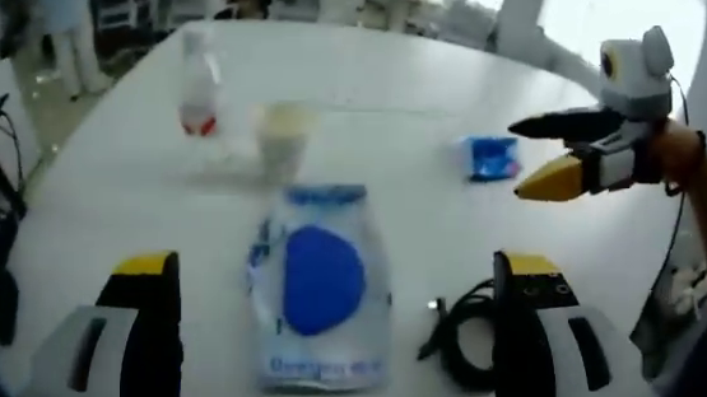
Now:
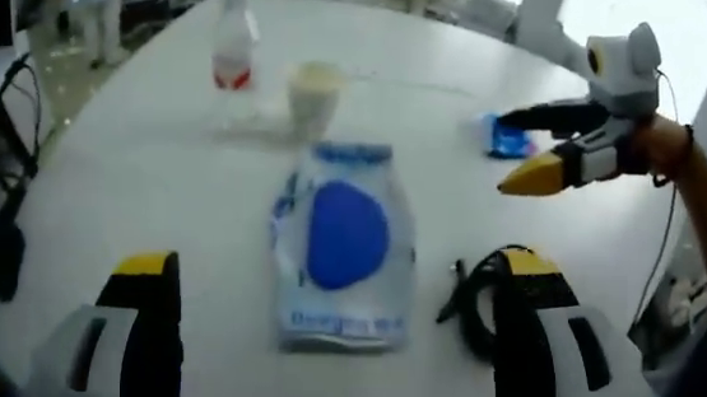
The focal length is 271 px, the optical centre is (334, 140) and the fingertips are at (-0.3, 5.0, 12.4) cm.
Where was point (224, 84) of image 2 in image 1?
[192, 130]
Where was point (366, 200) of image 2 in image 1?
[340, 243]
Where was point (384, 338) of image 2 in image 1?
[363, 381]
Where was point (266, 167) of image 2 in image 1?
[240, 210]
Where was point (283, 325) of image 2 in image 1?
[263, 371]
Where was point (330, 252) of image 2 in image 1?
[306, 298]
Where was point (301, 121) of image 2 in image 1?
[272, 164]
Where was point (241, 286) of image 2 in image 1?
[221, 333]
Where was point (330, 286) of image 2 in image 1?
[307, 332]
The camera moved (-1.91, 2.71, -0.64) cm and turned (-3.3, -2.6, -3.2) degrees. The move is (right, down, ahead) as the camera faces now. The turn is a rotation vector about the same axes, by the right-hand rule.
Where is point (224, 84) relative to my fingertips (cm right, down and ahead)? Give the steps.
Same point in image 1: (192, 130)
Lens distortion: too large to triangulate
Depth ≈ 27.0 cm
Right of the camera ≈ -11.8 cm
Down from the camera ≈ -6.0 cm
From the fingertips = (right, down, depth) − fingertips = (-11.8, -6.0, 27.0) − (-0.3, 5.0, 12.4) = (-11.5, -11.0, 14.6) cm
Would closing now pinch that exact spot? no
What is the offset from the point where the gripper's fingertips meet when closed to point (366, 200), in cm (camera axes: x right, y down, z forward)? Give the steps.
Same point in image 1: (340, 243)
Lens distortion: too large to triangulate
Depth ≈ 26.1 cm
Right of the camera = (x − centre x) × depth / focal length = (366 − 334) × 26.1 / 271 = 3.1 cm
Down from the camera = (y − centre y) × depth / focal length = (200 − 140) × 26.1 / 271 = 5.8 cm
From the fingertips = (right, down, depth) − fingertips = (3.1, 5.8, 26.1) − (-0.3, 5.0, 12.4) = (3.4, 0.8, 13.7) cm
Would closing now pinch that exact spot? no
